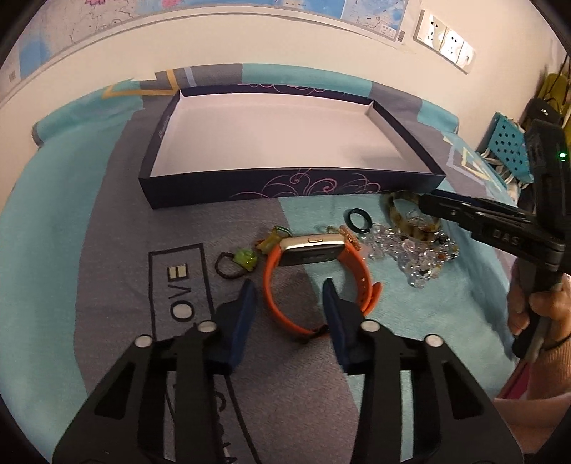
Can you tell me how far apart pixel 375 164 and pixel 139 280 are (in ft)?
0.812

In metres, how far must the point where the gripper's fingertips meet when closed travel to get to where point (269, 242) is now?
0.030

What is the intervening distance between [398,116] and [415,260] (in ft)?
1.336

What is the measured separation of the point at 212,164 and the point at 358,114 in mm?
256

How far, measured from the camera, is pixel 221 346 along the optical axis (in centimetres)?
6.8

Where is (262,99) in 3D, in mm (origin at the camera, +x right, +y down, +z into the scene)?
(-33, -176, 258)

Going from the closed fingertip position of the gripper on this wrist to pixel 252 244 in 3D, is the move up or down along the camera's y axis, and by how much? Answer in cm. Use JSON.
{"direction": "up", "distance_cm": 2.5}

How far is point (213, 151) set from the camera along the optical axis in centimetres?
19.3

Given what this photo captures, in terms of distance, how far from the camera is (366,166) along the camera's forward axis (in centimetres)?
21.9

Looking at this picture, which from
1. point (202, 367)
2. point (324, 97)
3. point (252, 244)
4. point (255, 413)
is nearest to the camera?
point (202, 367)

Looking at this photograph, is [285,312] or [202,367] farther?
[285,312]

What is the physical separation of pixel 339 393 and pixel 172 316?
0.348 feet

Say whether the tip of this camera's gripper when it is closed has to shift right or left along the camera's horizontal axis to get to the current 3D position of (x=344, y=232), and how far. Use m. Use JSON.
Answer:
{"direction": "right", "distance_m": 0.041}

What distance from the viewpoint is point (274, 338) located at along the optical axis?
0.371ft

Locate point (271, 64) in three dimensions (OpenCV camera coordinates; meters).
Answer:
(-0.027, -0.277, 0.290)

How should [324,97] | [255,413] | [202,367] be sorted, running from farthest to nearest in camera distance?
[324,97]
[255,413]
[202,367]

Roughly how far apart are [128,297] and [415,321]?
19.6 centimetres

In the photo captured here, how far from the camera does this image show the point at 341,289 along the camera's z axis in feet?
0.450

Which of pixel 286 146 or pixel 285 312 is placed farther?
pixel 286 146

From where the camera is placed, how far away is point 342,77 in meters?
0.328

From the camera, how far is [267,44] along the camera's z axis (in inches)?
10.33

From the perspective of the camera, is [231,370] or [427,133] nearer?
[231,370]

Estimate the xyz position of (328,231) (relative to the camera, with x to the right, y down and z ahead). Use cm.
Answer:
(3.1, 0.1, 16.2)

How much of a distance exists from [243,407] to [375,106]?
39.3cm

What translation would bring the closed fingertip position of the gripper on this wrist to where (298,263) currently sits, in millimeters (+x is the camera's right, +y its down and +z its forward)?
(7, -13, 8)

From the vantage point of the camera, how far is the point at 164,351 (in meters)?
0.064

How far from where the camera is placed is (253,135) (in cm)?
21.7
